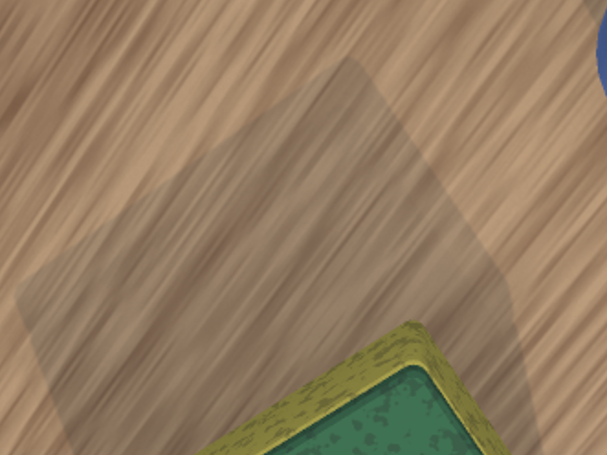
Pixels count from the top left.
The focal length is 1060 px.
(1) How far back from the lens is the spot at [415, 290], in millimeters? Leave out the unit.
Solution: 244
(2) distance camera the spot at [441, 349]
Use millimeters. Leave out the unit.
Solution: 246
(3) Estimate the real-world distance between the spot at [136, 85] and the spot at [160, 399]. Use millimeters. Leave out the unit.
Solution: 75
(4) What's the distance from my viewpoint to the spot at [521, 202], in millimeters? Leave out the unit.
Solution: 238
